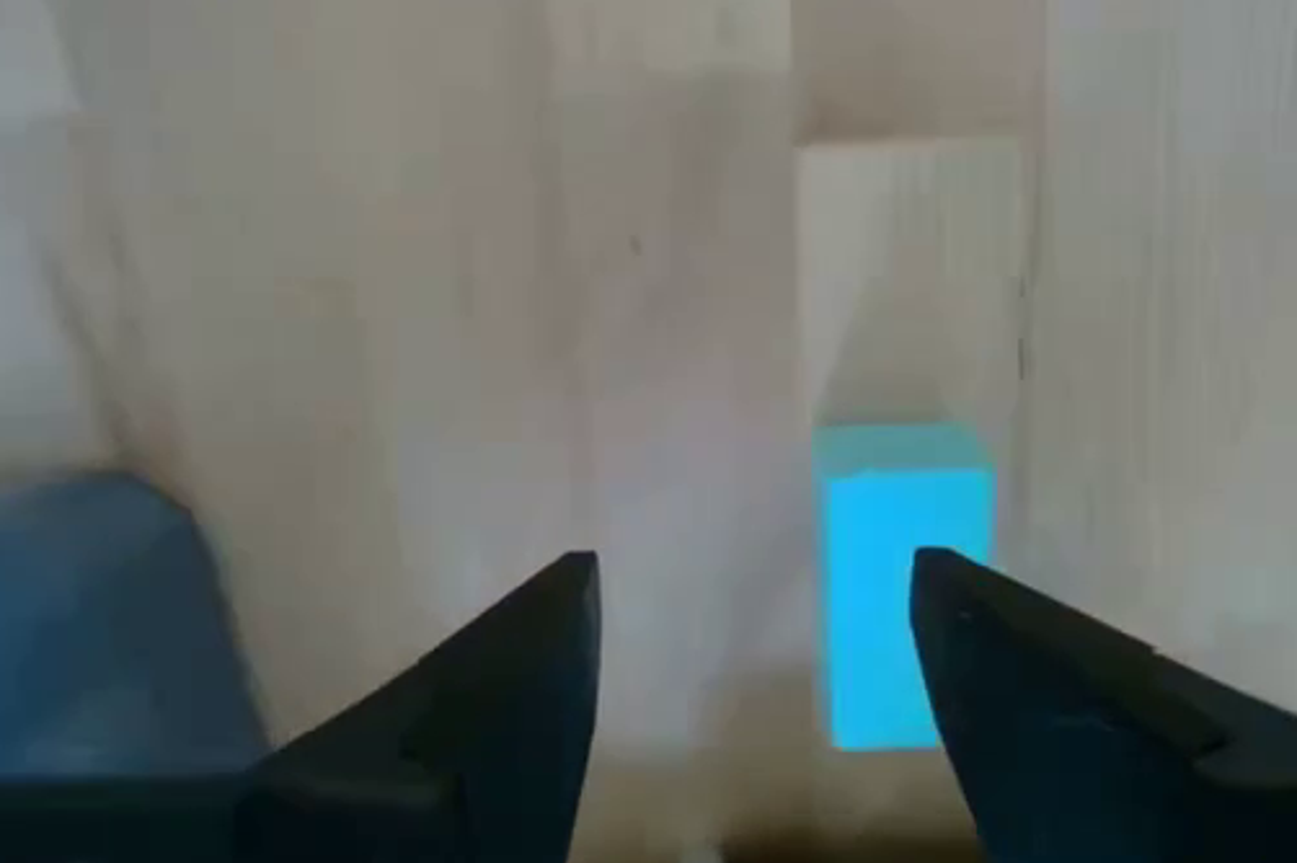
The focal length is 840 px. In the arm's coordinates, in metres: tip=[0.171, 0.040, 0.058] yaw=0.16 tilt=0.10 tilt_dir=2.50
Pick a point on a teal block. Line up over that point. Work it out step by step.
Teal block: at (902, 476)
Going straight down, the gripper lands at: (759, 433)
Gap right in the picture ≈ 0.026 m
Gap up in the picture ≈ -0.001 m
Picture right, in the arm's axes = (cos(yaw), sin(yaw)) = (cos(0.16), sin(0.16)) = (0.987, 0.159)
Picture up, in the arm's axes = (-sin(yaw), cos(yaw)) = (-0.159, 0.987)
Move = gap right * picture right + gap up * picture up = 0.026 * (0.987, 0.159) + (-0.001) * (-0.159, 0.987) = (0.026, 0.003) m
Target = tip + move = (0.171, 0.040) + (0.026, 0.003) = (0.197, 0.043) m
Length of the move = sqrt(0.026^2 + 0.003^2) = 0.026 m
Lined up already (within 0.02 m)? 0.026 >= 0.02, so no
